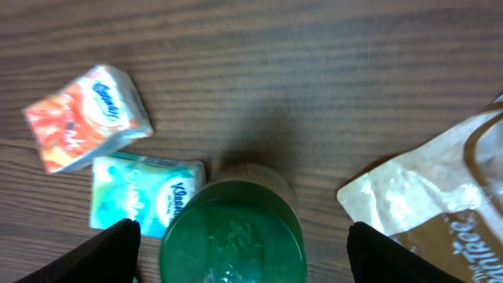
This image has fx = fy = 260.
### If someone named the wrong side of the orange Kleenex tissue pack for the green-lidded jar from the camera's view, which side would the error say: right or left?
Left

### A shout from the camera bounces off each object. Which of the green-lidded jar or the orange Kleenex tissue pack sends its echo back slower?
The orange Kleenex tissue pack

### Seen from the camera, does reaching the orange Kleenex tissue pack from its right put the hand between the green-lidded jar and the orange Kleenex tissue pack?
Yes

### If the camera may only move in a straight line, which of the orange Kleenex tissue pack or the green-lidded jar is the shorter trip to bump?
The green-lidded jar

